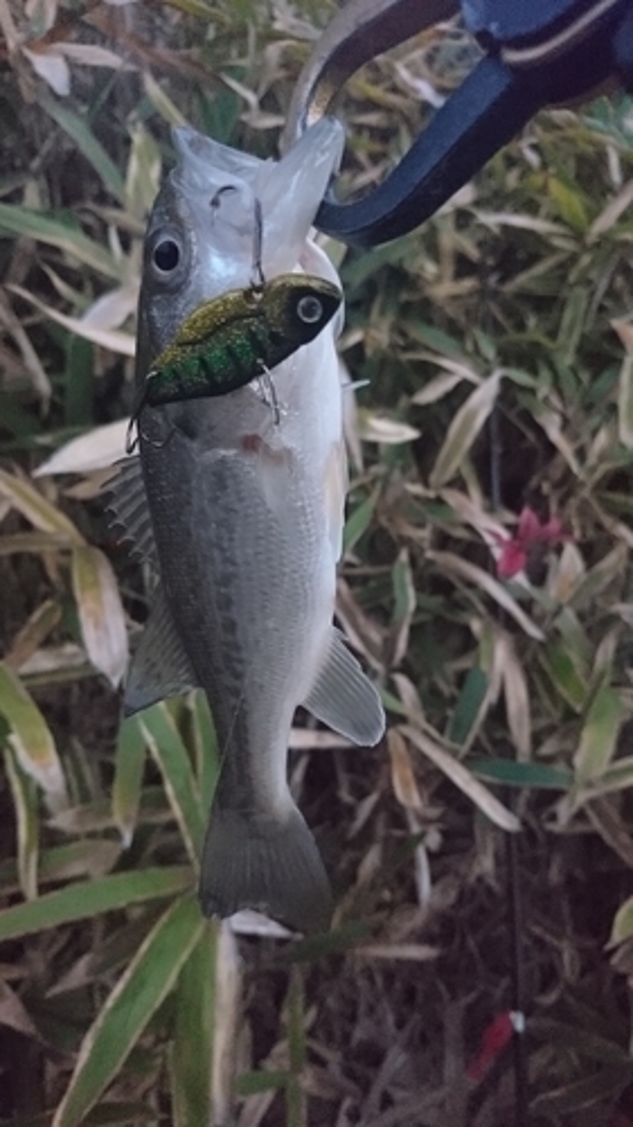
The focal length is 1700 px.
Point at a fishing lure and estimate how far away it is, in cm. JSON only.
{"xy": [239, 339], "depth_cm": 46.4}
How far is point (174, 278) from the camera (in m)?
0.50
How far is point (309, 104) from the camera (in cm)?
51.9
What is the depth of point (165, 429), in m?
0.52
